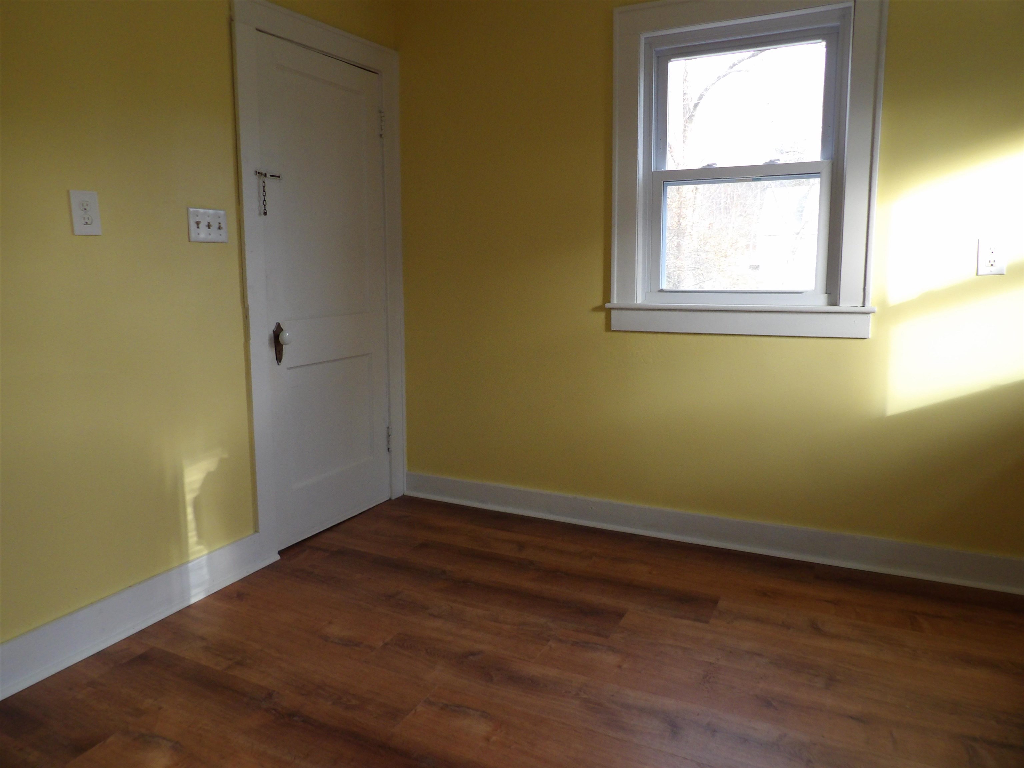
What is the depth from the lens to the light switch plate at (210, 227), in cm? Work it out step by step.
Edge pixels: (188, 224), (226, 224)
True span across the view: about 13.3 cm
Span in the image = 226 - 188 = 38 px
Focal length: about 710 px
Depth = focal length * true span / span in the image = 710 * 13.3 / 38 = 248.5 cm
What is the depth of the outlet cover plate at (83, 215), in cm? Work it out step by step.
Edge pixels: (83, 190), (87, 235)
True span across the view: about 13.1 cm
Span in the image = sqrt((87 - 83)^2 + (235 - 190)^2) = 45 px
Depth = focal length * true span / span in the image = 710 * 13.1 / 45 = 206.7 cm
